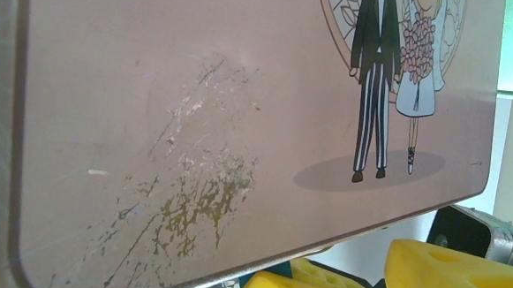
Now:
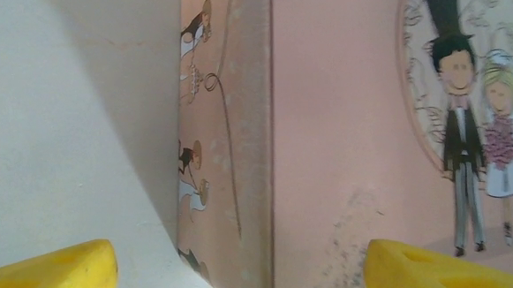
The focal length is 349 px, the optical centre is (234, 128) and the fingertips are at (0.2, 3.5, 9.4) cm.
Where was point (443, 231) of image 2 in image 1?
[341, 148]
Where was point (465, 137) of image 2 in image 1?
[381, 29]
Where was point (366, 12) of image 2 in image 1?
out of view
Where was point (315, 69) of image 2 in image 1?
out of view
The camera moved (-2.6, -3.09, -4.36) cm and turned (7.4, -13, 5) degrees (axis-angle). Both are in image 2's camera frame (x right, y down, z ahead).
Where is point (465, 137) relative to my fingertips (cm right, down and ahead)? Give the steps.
In image 1: (381, 29)
Lens distortion: small
With the camera's turn undone = (381, 29) rotated by (-7.4, 13, -5) degrees = (470, 50)
Parallax in y = 50 - 137 = -87 px
Pixels from centre = 50 - 128 = -78 px
Depth = (focal length * move down - pixels from centre * move ahead) / parallax = (349 * (-3.09) - (-78) * (-4.36)) / (-87) = (-1078.41 - 340.08) / (-87) = -1418.49 / (-87) = 16.3 cm
Right of the camera ≈ 11.0 cm
Down from the camera ≈ 0.4 cm
Offset = (right, down, depth) - fingertips = (11.0, 0.4, 16.3) - (0.2, 3.5, 9.4) = (10.8, -3.1, 6.9) cm
Is that point where the fingertips would close? no
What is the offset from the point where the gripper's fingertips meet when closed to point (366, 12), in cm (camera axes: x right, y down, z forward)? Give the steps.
In image 1: out of view, so can't triangulate
Depth by eye ≈ 13.1 cm
Right of the camera = (x - centre x) * depth / focal length = (366 - 234) * 13.1 / 349 = 5.0 cm
Down from the camera = (y - centre y) * depth / focal length = (12 - 128) * 13.1 / 349 = -4.4 cm
Offset = (right, down, depth) - fingertips = (5.0, -4.4, 13.1) - (0.2, 3.5, 9.4) = (4.8, -7.9, 3.7) cm
Is that point where the fingertips would close? no
